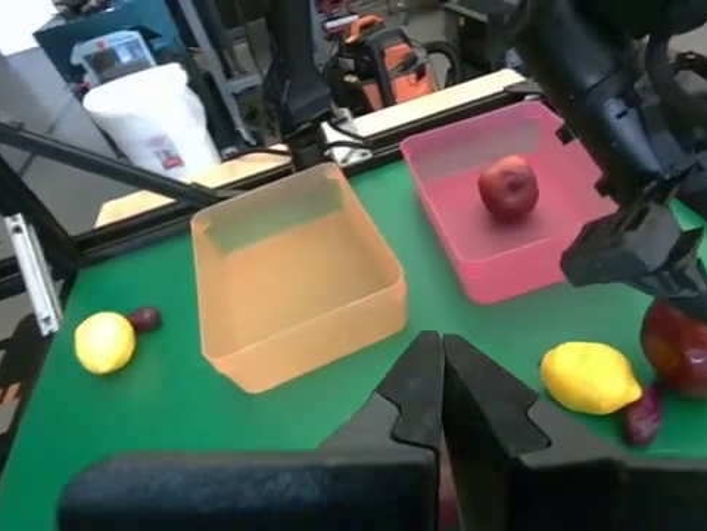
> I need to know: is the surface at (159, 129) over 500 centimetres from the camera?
nope
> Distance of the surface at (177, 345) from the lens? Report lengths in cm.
Maybe 53 centimetres.
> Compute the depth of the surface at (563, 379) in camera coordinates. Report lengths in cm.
The camera is 34 centimetres from the surface at (563, 379).
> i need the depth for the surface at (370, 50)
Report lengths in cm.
The depth is 204 centimetres.
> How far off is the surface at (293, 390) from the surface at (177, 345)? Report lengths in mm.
It comes to 161 millimetres.
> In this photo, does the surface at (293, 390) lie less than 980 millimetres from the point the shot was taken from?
yep
